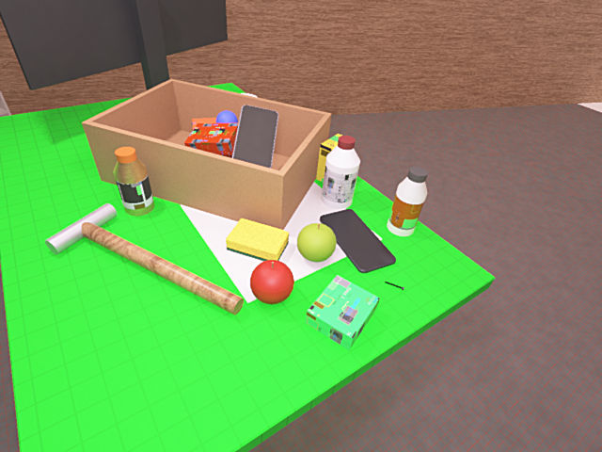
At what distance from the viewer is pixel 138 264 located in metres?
0.543

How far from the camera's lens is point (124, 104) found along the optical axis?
70.6 cm

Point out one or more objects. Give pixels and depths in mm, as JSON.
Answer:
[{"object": "phone", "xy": [358, 241], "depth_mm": 623}, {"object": "hammer", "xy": [141, 258], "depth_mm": 539}, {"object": "box", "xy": [213, 137], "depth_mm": 648}, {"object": "bottle", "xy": [408, 202], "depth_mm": 610}]

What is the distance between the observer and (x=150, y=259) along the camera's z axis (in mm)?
536

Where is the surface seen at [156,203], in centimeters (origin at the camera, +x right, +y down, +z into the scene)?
(-26.6, -4.1, 67.5)

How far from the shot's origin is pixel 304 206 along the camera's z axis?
700 mm

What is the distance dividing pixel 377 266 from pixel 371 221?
0.407 ft

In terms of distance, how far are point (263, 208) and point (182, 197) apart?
16.2cm

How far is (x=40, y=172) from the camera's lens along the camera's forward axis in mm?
723

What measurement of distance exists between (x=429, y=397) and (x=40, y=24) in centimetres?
158.4

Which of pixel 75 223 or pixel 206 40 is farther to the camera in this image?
pixel 206 40

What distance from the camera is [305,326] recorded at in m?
0.497

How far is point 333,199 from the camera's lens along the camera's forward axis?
27.13 inches

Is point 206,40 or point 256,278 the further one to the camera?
point 206,40

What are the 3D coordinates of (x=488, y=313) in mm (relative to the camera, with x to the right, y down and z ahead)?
(887, 411, 1731)

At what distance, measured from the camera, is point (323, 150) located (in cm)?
72.8

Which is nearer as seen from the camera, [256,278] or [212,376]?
[212,376]

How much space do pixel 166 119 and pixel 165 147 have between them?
0.888 ft
